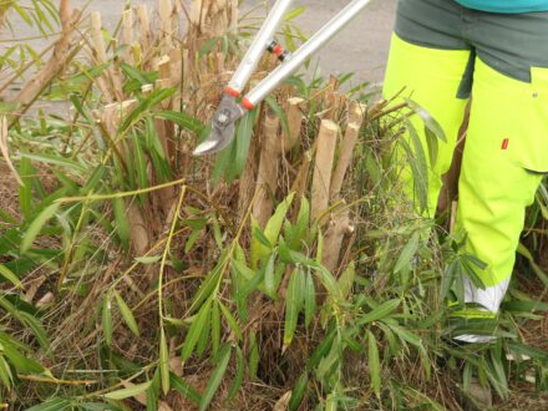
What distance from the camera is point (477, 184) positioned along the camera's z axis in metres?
2.90

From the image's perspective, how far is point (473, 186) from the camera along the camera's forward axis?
2919 millimetres

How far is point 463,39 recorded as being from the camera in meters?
2.89

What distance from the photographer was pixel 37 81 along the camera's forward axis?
3.31 metres

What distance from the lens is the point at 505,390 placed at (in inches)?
113

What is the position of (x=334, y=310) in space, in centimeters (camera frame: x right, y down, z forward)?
(14, 24, 229)

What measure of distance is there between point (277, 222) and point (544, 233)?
152cm

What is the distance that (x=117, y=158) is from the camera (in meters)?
2.27

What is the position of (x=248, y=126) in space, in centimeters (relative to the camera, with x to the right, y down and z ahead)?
(-5, -17, 214)

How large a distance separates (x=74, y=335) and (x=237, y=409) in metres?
0.44

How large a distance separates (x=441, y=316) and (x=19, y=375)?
108cm

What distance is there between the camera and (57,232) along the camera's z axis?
8.19 feet

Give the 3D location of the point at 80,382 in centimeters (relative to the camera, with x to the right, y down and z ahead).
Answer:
(-44, 40, 228)

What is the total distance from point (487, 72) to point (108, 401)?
138 centimetres

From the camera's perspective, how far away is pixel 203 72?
8.31ft

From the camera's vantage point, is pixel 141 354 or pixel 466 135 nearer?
pixel 141 354

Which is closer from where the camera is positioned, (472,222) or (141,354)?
(141,354)

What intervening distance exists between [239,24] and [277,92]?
0.76m

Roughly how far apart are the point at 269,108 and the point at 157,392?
0.71 m

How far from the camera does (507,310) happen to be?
3.14 m

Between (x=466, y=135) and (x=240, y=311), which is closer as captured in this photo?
(x=240, y=311)
